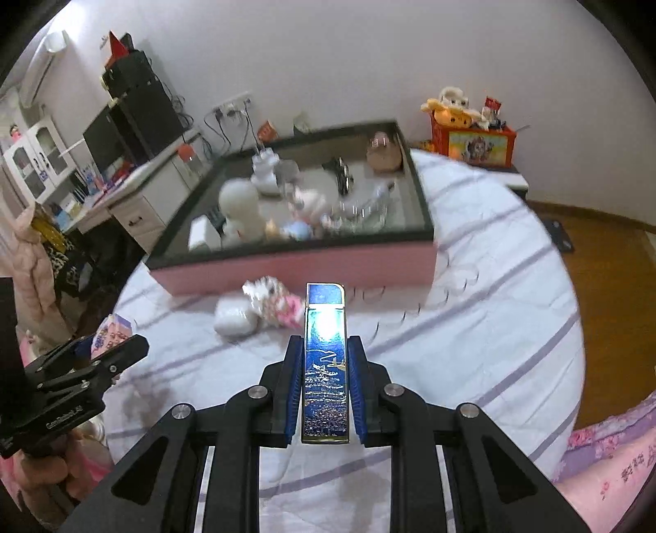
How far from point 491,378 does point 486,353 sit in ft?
0.062

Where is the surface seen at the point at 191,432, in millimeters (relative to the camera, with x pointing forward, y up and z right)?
(56, -44, -38)

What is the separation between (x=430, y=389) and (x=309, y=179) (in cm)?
29.2

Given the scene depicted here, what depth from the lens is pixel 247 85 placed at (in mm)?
868

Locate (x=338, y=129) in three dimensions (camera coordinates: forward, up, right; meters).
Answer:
(0.308, 0.212, 0.022)

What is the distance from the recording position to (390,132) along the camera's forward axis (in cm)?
29.5

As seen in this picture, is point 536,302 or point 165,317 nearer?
point 536,302

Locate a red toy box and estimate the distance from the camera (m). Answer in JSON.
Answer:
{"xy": [472, 140], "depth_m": 0.707}

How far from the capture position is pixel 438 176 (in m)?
0.270

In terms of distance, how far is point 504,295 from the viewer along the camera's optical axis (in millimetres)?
163

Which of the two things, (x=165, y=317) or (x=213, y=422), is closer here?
(x=213, y=422)

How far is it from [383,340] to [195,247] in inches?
7.96

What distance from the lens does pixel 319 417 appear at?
0.090 m

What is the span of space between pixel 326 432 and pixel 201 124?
1447mm

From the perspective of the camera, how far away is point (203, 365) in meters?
0.196

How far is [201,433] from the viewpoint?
60mm

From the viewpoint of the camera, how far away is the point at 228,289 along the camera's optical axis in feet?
0.764

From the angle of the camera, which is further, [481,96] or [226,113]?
[226,113]
